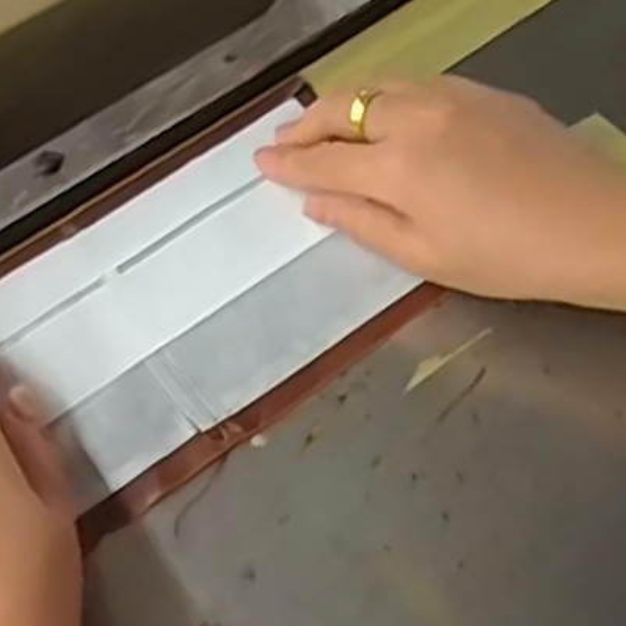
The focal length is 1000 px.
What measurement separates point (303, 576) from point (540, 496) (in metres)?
0.09

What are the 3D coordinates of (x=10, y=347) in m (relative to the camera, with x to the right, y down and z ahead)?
(-0.113, 0.013, 0.364)

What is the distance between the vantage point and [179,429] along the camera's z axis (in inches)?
13.80

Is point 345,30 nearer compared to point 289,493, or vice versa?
point 289,493

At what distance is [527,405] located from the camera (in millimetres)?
360

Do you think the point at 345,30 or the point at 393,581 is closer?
the point at 393,581

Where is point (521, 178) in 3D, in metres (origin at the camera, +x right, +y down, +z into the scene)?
(0.068, -0.044, 0.335)

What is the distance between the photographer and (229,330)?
37.4 cm

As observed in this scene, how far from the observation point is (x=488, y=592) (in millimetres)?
331

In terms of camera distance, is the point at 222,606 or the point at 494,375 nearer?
the point at 222,606

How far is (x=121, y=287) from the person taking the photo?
0.38m

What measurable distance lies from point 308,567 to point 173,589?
0.04 metres

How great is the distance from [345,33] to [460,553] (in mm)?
223

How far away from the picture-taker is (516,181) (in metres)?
0.34

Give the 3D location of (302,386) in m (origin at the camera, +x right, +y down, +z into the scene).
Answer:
(-0.004, 0.027, 0.362)

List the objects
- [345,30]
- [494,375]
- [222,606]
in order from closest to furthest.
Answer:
1. [222,606]
2. [494,375]
3. [345,30]

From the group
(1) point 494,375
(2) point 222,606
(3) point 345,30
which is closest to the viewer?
(2) point 222,606

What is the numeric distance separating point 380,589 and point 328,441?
53 mm

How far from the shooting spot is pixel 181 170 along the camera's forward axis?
1.315ft

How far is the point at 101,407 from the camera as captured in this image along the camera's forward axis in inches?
13.93

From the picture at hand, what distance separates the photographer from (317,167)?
375 millimetres

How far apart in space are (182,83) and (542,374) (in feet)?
0.61

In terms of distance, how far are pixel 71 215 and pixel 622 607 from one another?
24.1 cm
